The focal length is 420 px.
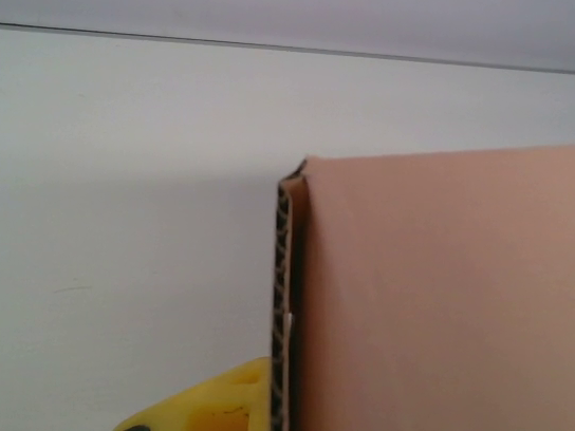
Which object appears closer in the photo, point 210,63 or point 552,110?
point 210,63

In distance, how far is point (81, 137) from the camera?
11.66 inches

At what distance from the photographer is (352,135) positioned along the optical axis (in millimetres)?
370

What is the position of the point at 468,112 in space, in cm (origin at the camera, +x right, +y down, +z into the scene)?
(19.0, -10.8, 43.9)

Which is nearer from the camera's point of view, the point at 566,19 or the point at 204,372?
the point at 204,372

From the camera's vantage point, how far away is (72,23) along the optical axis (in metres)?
0.387

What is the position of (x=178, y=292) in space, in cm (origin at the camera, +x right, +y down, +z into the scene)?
(-6.4, 4.5, 24.0)

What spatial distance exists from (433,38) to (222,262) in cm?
40.0

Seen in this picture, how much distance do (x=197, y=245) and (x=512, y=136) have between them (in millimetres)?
348

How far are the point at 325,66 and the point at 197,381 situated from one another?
33.4 centimetres

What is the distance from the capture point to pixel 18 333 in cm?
20.5

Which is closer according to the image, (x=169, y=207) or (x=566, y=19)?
(x=169, y=207)

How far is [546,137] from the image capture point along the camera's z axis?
0.445 m

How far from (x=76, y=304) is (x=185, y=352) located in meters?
0.065

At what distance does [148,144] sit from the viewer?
0.307 metres

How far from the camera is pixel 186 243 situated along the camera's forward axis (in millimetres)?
261

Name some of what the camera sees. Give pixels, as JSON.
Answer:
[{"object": "pink panel", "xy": [460, 321]}]

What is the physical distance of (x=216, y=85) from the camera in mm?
369
